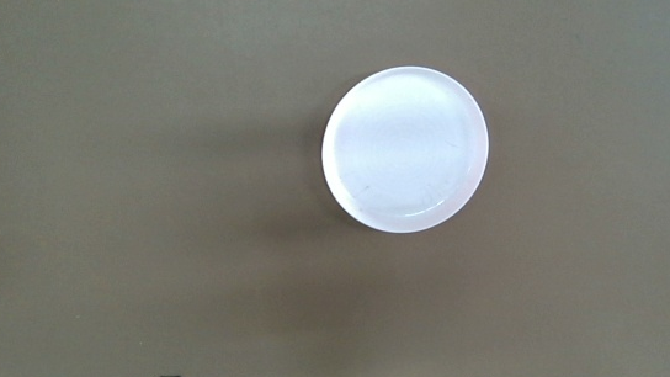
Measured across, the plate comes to 0.18 metres.
